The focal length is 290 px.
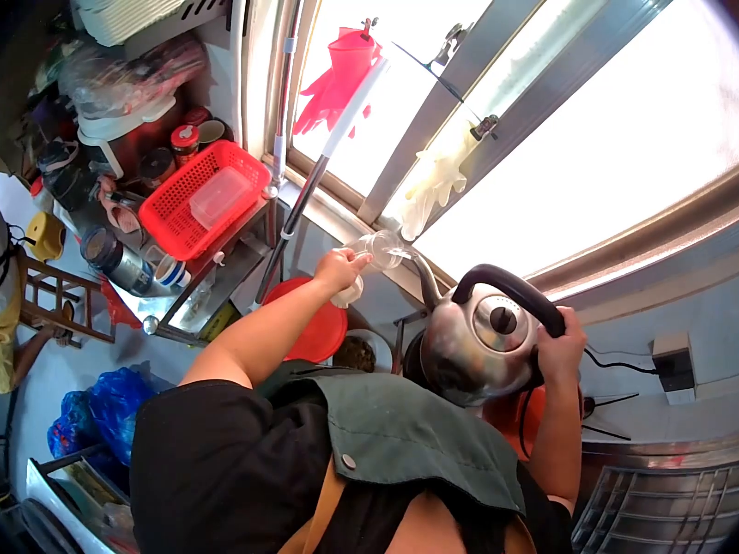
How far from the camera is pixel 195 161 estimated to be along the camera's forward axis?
50.4 centimetres

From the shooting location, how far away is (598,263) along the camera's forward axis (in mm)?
394

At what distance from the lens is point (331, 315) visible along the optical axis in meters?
1.087

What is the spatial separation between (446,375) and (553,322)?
0.201m

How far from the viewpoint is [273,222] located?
0.742m

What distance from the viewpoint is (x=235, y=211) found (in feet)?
1.758

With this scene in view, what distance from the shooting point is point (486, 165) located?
15.04 inches

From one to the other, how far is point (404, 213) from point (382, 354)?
0.864 m

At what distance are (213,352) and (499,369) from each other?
45.6 centimetres

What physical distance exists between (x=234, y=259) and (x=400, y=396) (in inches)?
29.82

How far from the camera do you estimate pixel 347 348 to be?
4.037 feet

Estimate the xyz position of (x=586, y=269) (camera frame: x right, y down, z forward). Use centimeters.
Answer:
(40.0, -1.7, 41.2)

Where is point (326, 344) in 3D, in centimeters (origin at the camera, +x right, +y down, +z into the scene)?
(-16.0, 24.7, 102.0)

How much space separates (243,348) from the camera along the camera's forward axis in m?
0.315

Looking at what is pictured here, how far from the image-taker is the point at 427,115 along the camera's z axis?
393 mm

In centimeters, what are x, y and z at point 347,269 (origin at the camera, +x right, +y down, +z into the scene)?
(-3.7, -1.3, 48.3)
